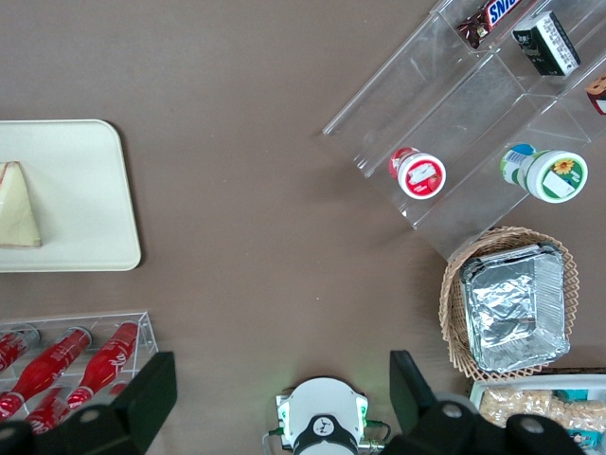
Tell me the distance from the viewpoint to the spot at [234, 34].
55.3 cm

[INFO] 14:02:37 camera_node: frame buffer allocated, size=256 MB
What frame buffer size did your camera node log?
The logged frame buffer size is 256 MB.

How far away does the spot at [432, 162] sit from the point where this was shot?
41.4 cm

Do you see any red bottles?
Yes, several.

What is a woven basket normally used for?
Holding or carrying things.

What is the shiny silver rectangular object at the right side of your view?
It looks like a rectangular package or tray covered in foil.

